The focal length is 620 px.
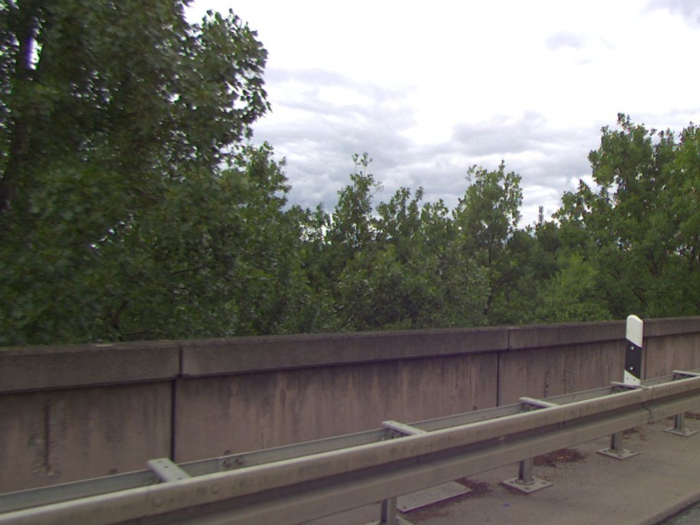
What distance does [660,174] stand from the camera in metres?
22.3

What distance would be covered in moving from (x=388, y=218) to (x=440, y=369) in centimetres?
1406

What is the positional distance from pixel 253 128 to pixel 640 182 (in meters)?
21.1

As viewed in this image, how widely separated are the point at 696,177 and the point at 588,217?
3.83 m

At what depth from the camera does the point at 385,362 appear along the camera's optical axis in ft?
15.9

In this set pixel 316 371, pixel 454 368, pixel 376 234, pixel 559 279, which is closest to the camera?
pixel 316 371

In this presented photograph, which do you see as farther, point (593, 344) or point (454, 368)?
point (593, 344)

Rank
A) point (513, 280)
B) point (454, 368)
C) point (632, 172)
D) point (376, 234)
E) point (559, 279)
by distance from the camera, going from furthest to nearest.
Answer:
1. point (513, 280)
2. point (632, 172)
3. point (559, 279)
4. point (376, 234)
5. point (454, 368)

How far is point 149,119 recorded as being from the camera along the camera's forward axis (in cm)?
479

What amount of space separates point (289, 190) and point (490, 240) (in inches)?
309

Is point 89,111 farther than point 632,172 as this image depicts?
No

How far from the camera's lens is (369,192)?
61.2ft

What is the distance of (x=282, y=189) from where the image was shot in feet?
59.8

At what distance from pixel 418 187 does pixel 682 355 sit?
1172cm

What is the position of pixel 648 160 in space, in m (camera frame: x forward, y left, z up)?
(21.88, -11.01, 3.66)

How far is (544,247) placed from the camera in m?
24.0

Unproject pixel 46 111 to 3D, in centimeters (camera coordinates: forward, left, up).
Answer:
(422, 183, 89)

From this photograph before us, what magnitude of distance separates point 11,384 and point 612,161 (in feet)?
72.5

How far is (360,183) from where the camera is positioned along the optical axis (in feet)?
58.5

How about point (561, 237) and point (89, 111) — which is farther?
point (561, 237)

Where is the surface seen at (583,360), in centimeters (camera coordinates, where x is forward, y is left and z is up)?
(656, -257, -103)

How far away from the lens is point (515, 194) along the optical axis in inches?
892

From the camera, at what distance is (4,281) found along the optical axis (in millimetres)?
4421
